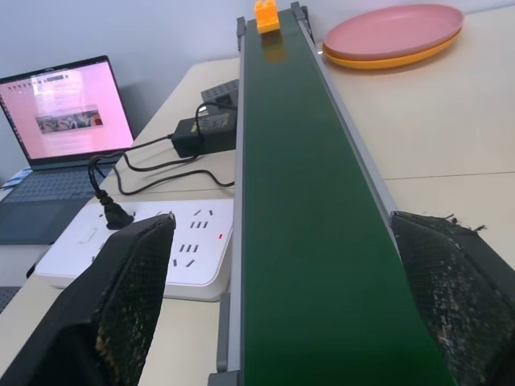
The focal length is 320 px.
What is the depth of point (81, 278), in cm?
6.5
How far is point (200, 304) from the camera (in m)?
0.24
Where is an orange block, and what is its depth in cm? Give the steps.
Position in the image: (267, 23)
Edge pixels: (256, 17), (276, 14)
Size in pixels = sqrt((276 - 256)^2 + (17 - 14)^2) = 20 px
Actual size: about 3.2 cm
Depth = focal length * actual size / size in pixels = 320 * 3.2 / 20 = 51.2 cm
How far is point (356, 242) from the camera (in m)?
0.17
